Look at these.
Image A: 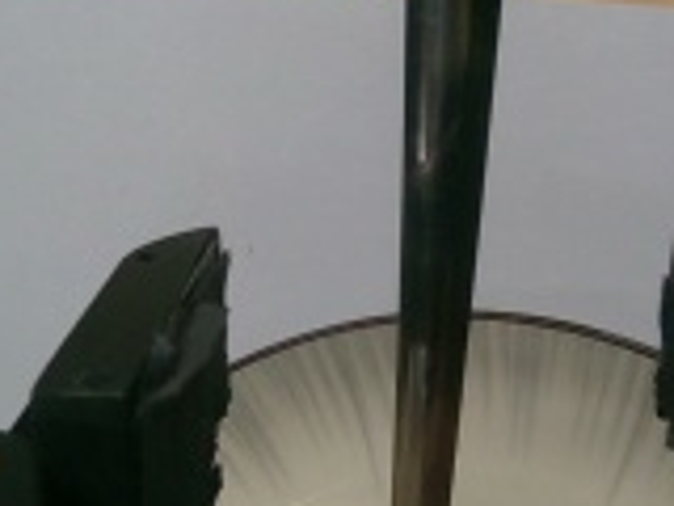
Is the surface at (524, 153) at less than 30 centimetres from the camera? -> yes
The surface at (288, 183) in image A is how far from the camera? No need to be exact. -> 24 centimetres
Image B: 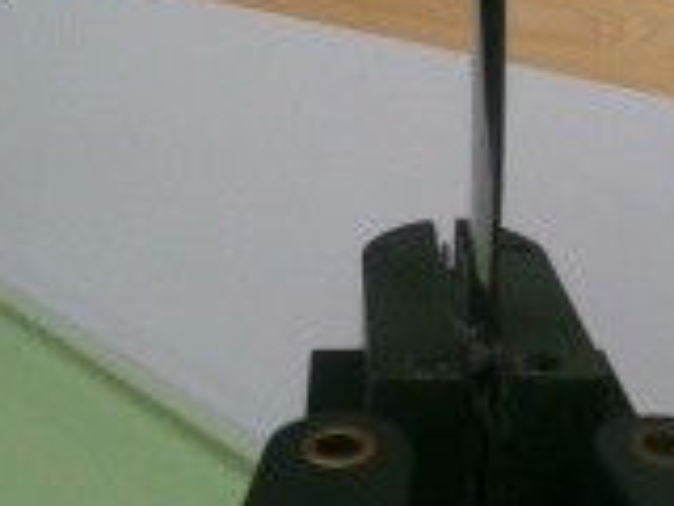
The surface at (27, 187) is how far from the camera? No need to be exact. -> 49 centimetres
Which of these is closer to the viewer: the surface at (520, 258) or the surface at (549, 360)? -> the surface at (549, 360)
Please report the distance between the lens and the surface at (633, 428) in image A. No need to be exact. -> 16 centimetres
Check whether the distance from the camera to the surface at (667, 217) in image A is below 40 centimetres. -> yes
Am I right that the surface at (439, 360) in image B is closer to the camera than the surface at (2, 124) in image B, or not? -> yes
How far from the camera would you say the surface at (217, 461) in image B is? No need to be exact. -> 33 centimetres
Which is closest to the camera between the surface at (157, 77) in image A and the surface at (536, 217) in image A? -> the surface at (536, 217) in image A
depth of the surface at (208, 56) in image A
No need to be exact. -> 26 centimetres
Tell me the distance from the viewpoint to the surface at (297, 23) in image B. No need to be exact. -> 51 centimetres
